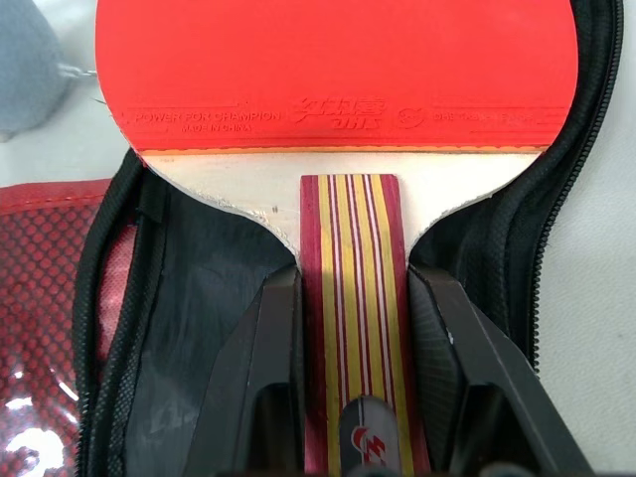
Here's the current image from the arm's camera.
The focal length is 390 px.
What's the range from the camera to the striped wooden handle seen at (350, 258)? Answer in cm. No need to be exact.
9
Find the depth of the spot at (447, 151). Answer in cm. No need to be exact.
11
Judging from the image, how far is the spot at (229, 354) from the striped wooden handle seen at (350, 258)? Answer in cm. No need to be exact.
3
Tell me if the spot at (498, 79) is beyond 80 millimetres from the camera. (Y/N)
Y.
